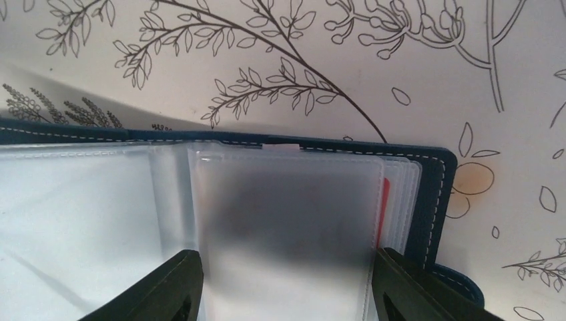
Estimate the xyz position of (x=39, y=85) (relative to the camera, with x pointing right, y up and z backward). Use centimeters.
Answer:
(-8.3, 2.6, -9.6)

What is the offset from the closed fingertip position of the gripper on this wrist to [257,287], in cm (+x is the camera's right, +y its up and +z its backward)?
(-1.1, -0.9, -0.3)

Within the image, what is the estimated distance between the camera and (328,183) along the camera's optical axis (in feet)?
0.287

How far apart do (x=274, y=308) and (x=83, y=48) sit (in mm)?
107

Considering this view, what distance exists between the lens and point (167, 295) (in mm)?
74

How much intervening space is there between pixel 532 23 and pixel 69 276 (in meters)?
0.165

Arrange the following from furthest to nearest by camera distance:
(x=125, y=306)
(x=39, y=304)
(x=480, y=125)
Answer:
(x=39, y=304), (x=480, y=125), (x=125, y=306)

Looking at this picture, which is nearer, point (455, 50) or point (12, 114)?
point (455, 50)

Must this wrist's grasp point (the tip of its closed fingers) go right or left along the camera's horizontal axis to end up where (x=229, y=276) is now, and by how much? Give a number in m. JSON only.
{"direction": "left", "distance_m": 0.021}

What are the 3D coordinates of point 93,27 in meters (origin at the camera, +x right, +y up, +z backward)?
(-0.059, 0.042, -0.088)

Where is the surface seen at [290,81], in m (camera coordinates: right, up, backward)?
(0.002, 0.024, -0.086)

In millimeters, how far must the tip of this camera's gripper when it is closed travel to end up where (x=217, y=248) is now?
25

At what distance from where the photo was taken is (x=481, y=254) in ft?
0.320

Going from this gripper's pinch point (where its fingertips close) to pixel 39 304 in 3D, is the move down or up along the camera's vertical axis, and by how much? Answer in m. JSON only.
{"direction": "down", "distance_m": 0.020}

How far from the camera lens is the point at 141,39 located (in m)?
0.088

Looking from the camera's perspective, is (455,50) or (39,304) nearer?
(455,50)

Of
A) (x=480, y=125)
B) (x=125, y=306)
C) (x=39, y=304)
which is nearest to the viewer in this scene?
(x=125, y=306)

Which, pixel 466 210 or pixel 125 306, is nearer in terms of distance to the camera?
pixel 125 306

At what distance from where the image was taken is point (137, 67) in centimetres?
9.0

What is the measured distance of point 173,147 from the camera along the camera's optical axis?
3.56 inches

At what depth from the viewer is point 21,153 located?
0.314 feet

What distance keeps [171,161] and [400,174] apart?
7.2 centimetres

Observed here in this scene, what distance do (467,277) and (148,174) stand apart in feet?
0.377

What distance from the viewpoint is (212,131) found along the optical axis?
0.094 meters

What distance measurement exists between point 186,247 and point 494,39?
11.2 centimetres

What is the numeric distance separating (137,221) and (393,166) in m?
0.086

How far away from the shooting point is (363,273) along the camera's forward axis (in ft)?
0.314
